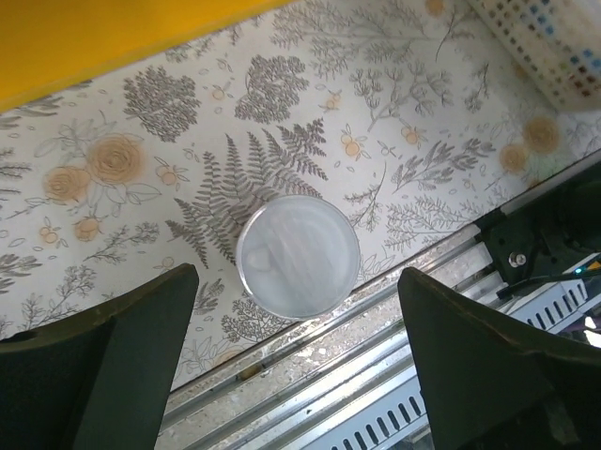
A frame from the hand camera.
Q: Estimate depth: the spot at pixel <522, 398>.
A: 2.5 inches
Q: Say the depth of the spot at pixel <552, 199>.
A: 13.4 inches
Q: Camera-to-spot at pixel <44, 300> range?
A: 10.6 inches
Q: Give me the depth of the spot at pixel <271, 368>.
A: 11.6 inches
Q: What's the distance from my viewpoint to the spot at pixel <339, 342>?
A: 12.0 inches
